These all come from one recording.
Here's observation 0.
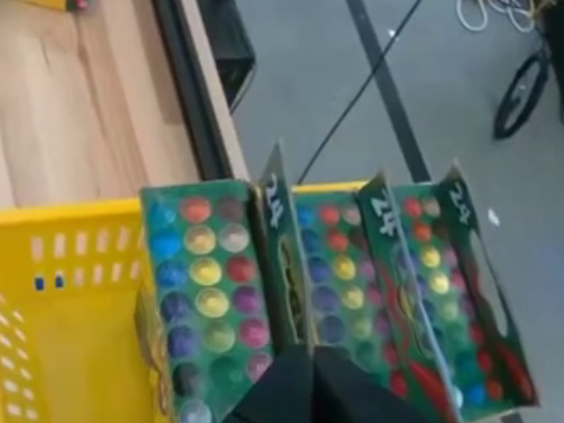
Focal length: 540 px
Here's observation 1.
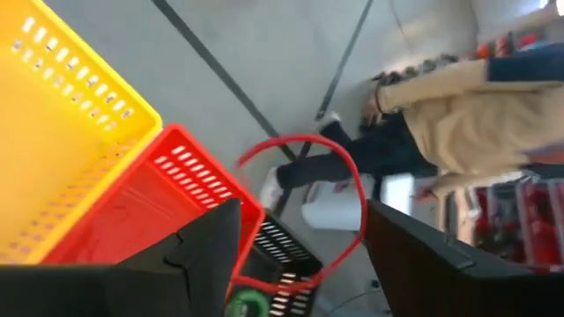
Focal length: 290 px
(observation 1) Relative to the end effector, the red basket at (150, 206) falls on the left.
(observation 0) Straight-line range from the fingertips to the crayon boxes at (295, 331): 0.8 in.
